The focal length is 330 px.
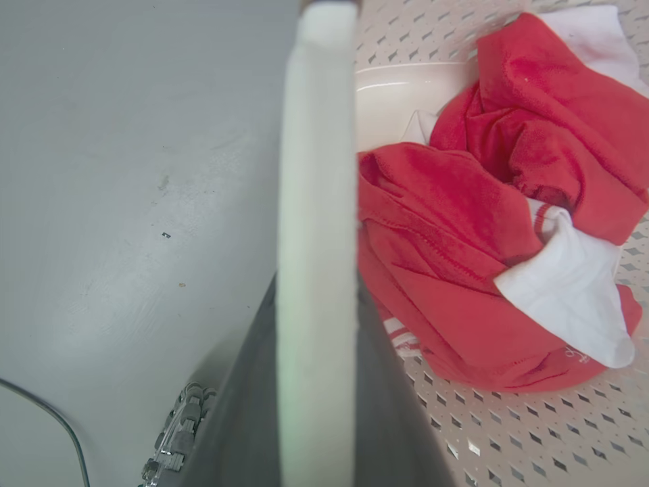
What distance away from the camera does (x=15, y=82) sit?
33.7 centimetres

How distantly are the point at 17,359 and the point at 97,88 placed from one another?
31.3 cm

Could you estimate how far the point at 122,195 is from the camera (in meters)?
0.353

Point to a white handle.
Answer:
[315,168]

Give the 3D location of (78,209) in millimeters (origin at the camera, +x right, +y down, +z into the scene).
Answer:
(-268, -37, 355)

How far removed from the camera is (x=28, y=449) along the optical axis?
0.363 meters

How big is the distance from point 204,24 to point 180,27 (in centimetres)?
2.5

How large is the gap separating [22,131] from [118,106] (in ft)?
0.367

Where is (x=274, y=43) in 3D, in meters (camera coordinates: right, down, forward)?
(-0.054, -0.217, 0.350)

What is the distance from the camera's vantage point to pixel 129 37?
32.1cm

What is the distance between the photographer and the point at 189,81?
13.61 inches

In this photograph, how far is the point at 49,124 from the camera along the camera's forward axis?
34.3cm

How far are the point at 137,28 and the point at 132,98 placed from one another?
2.69 inches

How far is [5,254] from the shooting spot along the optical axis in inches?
13.94

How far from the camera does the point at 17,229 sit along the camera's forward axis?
0.347m
